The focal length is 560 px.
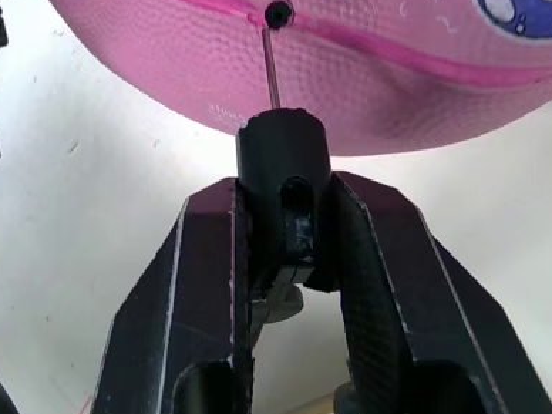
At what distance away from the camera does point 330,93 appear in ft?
0.407

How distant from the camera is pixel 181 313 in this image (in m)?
0.065

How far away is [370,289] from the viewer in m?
0.074

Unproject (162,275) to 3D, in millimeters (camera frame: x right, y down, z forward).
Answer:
(-14, 9, 70)

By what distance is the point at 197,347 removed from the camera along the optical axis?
6.1 cm

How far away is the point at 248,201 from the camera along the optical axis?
9.7 cm

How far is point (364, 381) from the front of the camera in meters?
0.076

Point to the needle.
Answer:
[271,69]

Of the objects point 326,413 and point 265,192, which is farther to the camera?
point 326,413

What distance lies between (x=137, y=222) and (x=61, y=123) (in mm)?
86

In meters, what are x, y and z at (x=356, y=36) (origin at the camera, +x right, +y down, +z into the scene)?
(0.017, -0.036, 0.115)

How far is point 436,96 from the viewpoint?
112mm

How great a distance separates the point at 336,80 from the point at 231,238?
5.9cm

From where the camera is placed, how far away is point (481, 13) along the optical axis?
0.323 ft

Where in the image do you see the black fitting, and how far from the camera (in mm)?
(279, 155), 97 mm

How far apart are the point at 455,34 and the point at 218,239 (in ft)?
0.199

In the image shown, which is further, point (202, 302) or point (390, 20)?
point (390, 20)

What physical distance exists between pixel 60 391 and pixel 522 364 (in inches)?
10.56

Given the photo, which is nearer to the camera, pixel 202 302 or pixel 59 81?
pixel 202 302
